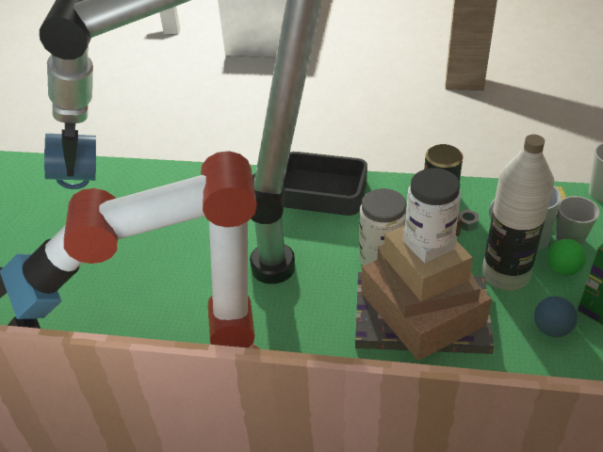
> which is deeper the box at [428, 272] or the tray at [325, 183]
The tray is further away.
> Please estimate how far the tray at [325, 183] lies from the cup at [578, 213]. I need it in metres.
roughly 0.51 m
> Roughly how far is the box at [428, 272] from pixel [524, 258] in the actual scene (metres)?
~0.24 m
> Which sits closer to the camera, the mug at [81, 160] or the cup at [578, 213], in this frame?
Closer: the mug
